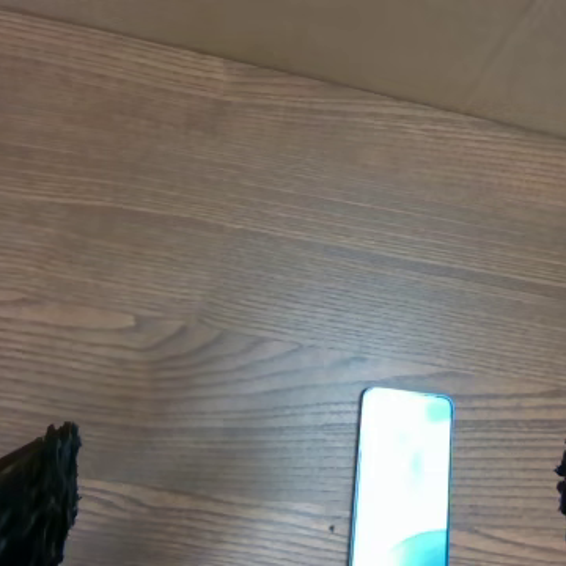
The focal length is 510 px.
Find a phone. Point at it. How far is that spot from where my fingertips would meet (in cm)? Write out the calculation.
Where the fingertips would meet: at (320, 464), depth ≈ 9.5 cm
Phone: at (406, 417), depth ≈ 40.4 cm
Forward = object depth − fingertip depth = 40.4 − 9.5 = 30.9 cm
Right of the fingertips ≈ 6.5 cm
Down from the fingertips ≈ 7.2 cm
Distance = √(forward² + right² + down²) = √(30.9² + 6.5² + 7.2²) = 32.4 cm
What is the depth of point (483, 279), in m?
0.459
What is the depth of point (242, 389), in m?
0.398
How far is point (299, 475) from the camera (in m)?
0.388
